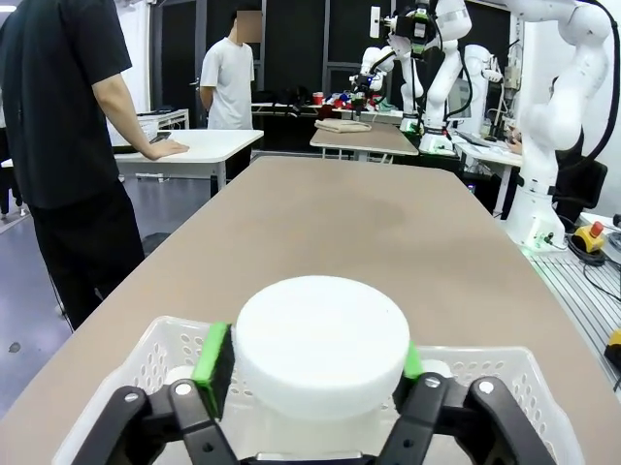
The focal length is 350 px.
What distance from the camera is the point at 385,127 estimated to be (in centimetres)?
249.9

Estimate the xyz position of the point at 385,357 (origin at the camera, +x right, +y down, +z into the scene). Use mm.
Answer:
(21, 33, 92)

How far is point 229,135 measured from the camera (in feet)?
4.705

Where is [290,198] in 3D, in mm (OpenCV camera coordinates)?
(-39, -84, 721)

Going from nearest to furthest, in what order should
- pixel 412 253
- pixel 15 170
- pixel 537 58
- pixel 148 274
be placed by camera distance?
pixel 148 274
pixel 412 253
pixel 15 170
pixel 537 58

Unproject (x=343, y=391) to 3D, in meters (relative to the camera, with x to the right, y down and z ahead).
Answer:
(0.009, 0.039, 0.084)

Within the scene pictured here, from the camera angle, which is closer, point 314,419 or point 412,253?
point 314,419

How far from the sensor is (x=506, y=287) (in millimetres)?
438

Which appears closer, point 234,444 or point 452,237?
point 234,444

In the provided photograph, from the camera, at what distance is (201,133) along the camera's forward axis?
4.889ft

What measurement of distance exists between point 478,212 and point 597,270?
0.469 meters

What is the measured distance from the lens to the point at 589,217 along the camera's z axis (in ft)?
3.240

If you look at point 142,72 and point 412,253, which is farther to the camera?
point 142,72

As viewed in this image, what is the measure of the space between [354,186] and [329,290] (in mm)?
706

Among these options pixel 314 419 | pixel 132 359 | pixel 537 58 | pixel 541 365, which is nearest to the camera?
pixel 314 419

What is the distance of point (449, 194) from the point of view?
792 millimetres

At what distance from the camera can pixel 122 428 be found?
0.081m

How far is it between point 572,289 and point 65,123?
1.386 metres

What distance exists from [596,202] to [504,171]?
3.437 feet

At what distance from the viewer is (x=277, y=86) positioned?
466.4 centimetres

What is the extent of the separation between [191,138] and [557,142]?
1.320m

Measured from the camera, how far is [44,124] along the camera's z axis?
28.95 inches

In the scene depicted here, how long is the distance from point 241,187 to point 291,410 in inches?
28.77
